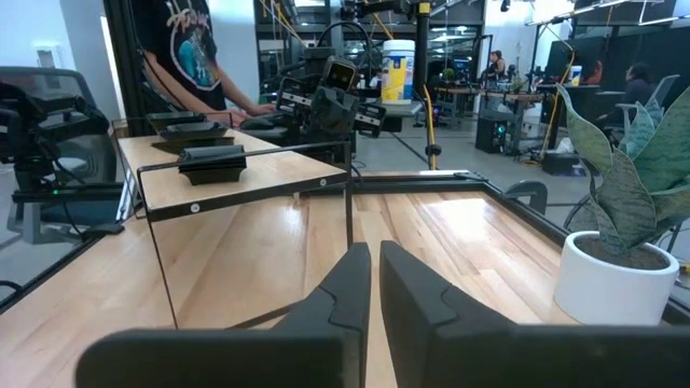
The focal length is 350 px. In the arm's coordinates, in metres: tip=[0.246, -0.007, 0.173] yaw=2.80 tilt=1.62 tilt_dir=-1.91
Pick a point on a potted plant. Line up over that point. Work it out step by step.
Potted plant: at (619, 273)
Spot straight below the gripper: below the image
Offset right in the image ~ 0.256 m
Offset up in the image ~ 0.194 m
Image right, in the arm's axes = (cos(yaw), sin(yaw)) = (cos(2.80), sin(2.80)) = (-0.942, 0.335)
Image up, in the arm's axes = (-sin(yaw), cos(yaw)) = (-0.335, -0.942)
Move = offset right * image right + offset up * image up = 0.256 * (-0.942, 0.335) + 0.194 * (-0.335, -0.942) = (-0.306, -0.097) m
Goal = tip + move = (0.246, -0.007) + (-0.306, -0.097) = (-0.060, -0.104) m
Length of the move = sqrt((-0.306)**2 + (-0.097)**2) = 0.321 m
Lined up before moving (within 0.02 m)? 0.321 >= 0.02, so no
